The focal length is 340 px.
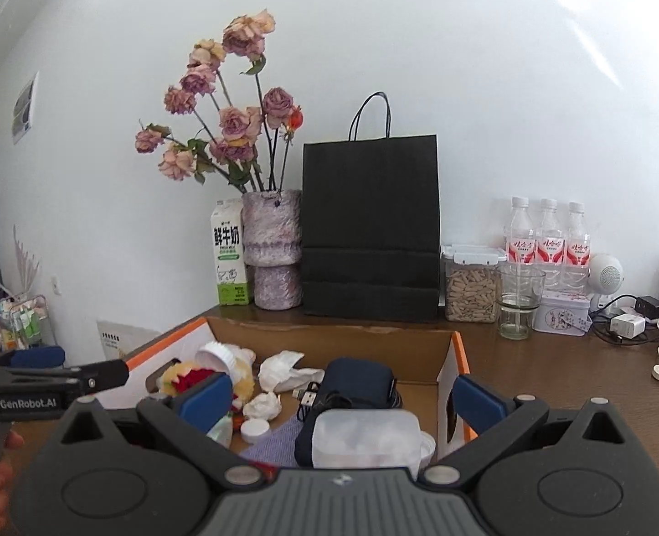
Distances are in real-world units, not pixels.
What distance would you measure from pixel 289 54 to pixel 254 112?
0.866ft

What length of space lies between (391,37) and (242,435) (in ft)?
2.454

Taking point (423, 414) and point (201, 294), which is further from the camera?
point (201, 294)

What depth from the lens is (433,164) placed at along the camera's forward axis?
1.695ft

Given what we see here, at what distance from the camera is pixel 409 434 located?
0.176m

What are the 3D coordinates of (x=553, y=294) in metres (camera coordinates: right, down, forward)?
(0.382, 0.039, 0.489)

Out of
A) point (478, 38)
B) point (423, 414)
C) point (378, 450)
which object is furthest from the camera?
point (478, 38)

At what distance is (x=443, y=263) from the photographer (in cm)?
56.5

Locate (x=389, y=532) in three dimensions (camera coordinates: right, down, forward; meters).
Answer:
(0.009, 0.039, 0.038)

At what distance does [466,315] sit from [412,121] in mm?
390

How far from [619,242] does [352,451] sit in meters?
0.693

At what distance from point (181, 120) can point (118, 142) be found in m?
0.301

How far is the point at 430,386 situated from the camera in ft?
1.185

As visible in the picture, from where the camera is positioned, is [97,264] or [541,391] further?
[97,264]

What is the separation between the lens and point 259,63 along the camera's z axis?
1.497ft

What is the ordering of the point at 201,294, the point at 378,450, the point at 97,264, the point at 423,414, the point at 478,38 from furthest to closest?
the point at 97,264 → the point at 201,294 → the point at 478,38 → the point at 423,414 → the point at 378,450

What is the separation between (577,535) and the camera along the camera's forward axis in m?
0.028

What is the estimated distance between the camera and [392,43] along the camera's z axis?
1.946ft

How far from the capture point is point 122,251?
97.2cm

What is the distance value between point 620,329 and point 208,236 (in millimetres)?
934

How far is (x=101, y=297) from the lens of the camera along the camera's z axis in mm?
1069

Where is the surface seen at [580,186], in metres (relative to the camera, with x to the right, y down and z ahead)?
(0.493, -0.174, 0.524)

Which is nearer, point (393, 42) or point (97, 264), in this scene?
point (393, 42)
